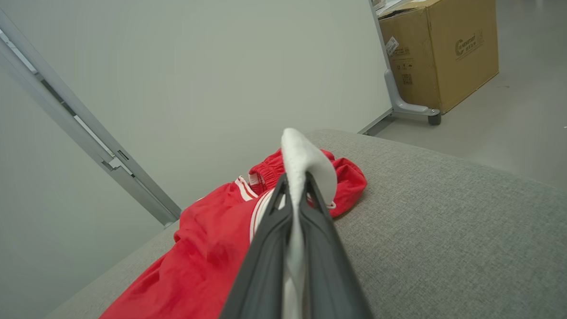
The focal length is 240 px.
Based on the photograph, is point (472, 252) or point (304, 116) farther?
point (304, 116)

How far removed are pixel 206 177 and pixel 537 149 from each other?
933 millimetres

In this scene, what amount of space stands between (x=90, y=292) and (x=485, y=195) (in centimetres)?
51.4

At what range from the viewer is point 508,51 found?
39.52 inches

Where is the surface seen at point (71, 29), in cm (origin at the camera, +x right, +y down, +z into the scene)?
(-45.5, -27.9, 49.0)

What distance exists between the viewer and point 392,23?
0.828 m

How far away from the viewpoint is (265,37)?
649 millimetres

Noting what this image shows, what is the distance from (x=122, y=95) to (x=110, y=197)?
0.271m

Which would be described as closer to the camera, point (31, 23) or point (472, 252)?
point (472, 252)

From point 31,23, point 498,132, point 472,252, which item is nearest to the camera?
point 472,252

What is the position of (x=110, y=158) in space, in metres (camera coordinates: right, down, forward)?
(-0.439, -0.002, 0.596)

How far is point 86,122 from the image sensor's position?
0.553 metres

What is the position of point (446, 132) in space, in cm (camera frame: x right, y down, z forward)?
(58.1, -9.8, 81.4)

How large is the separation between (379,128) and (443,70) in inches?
12.44

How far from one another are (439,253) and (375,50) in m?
0.805

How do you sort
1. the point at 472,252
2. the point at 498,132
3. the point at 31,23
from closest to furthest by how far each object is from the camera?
the point at 472,252, the point at 31,23, the point at 498,132

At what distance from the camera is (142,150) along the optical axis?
0.623m

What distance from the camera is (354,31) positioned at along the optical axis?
758 mm

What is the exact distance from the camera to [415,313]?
162mm

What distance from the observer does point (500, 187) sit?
19.4 cm

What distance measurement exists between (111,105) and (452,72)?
3.532 ft

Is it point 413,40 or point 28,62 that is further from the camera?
point 413,40

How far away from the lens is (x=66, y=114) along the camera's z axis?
1.741ft
